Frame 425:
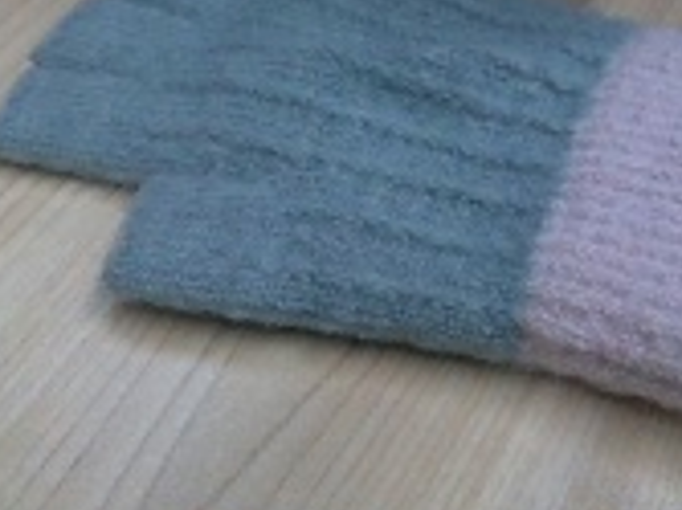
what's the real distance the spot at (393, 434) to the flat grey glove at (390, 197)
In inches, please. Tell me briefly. Approximately 1.6 inches.
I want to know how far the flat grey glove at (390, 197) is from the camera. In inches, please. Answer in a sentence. I'd estimate 5.9 inches.
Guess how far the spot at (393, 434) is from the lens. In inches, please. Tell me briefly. Approximately 5.2 inches.
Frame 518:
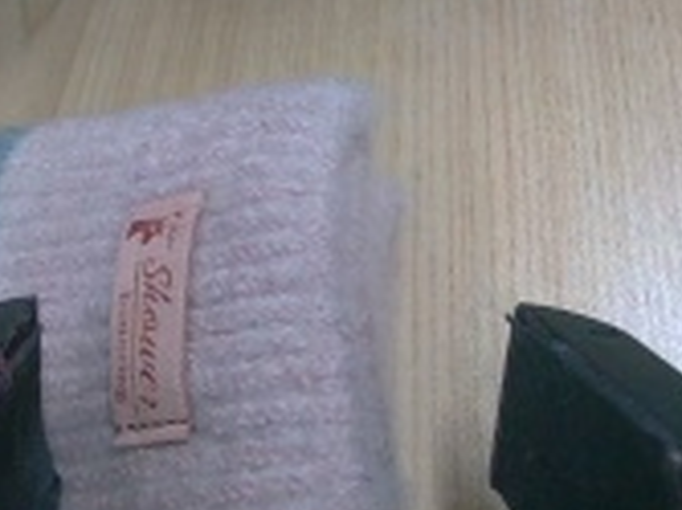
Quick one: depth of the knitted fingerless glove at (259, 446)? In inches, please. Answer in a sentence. It's 4.4 inches away.
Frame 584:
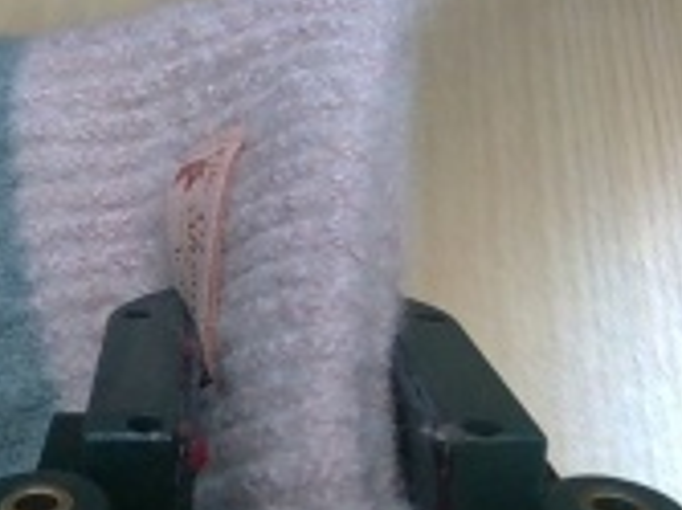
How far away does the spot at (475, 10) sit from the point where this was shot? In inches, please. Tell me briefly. Approximately 8.1 inches.
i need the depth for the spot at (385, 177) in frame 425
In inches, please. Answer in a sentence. Its depth is about 6.1 inches.
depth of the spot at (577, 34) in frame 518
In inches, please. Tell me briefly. 6.4 inches or so.
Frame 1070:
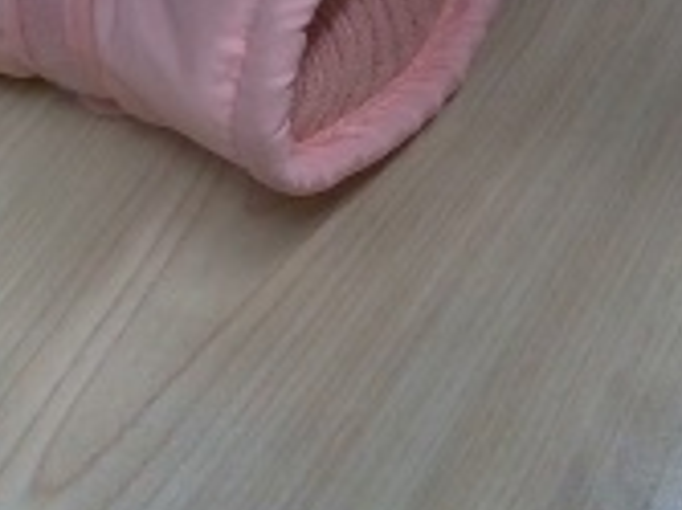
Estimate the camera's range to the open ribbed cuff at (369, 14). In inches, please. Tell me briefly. Around 6.4 inches.
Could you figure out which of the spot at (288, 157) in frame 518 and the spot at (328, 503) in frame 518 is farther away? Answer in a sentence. The spot at (288, 157) in frame 518 lies farther out.
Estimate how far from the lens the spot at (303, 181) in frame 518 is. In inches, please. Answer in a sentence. That's 5.2 inches.
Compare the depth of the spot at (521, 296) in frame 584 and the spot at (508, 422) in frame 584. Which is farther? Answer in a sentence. That would be the spot at (521, 296) in frame 584.
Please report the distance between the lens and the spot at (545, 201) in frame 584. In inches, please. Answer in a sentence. The spot at (545, 201) in frame 584 sits about 7.0 inches away.
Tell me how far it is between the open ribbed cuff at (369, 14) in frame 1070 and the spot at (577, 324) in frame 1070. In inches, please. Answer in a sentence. The distance is about 2.6 inches.
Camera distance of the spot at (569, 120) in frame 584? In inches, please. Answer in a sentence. That's 7.4 inches.
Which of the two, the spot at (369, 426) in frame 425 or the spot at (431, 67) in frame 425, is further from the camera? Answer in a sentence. The spot at (431, 67) in frame 425 is more distant.
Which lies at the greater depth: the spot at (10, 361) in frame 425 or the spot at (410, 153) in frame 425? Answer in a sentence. The spot at (410, 153) in frame 425 lies farther out.
